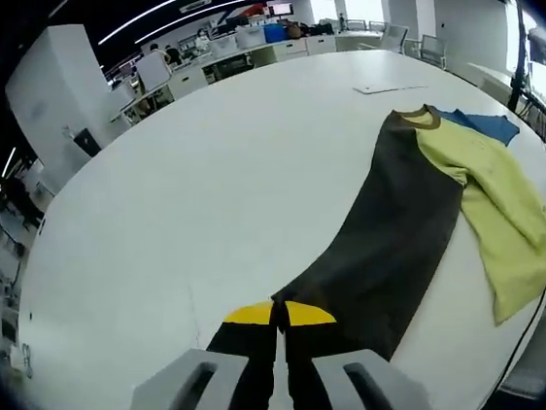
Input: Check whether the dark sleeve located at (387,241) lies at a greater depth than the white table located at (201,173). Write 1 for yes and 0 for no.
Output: 0
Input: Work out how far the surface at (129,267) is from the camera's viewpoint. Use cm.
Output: 24.0 cm
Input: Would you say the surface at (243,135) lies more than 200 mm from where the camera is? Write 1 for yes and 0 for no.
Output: 1
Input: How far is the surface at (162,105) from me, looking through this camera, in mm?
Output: 3879 mm
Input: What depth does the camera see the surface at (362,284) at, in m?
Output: 0.152 m
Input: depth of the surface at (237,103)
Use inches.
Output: 20.4 in
